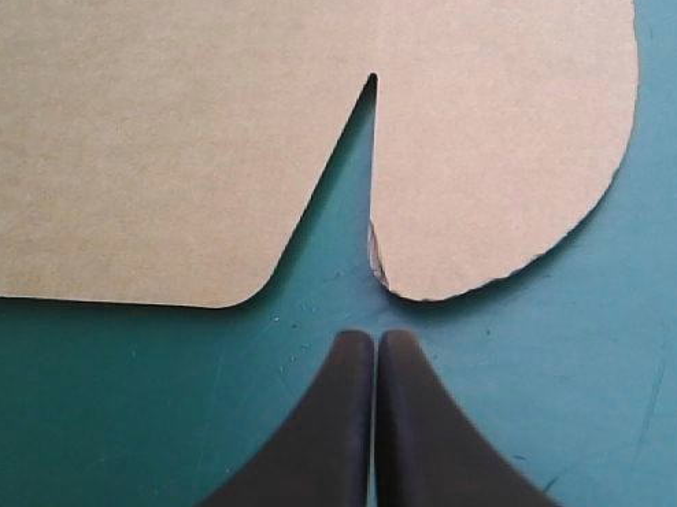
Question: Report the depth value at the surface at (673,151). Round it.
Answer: 9 in

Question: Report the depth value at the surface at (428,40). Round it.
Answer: 10 in

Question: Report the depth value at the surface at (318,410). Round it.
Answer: 4 in

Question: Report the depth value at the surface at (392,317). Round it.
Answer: 9 in

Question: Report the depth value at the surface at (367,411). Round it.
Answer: 4 in

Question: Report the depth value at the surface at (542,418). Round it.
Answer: 8 in

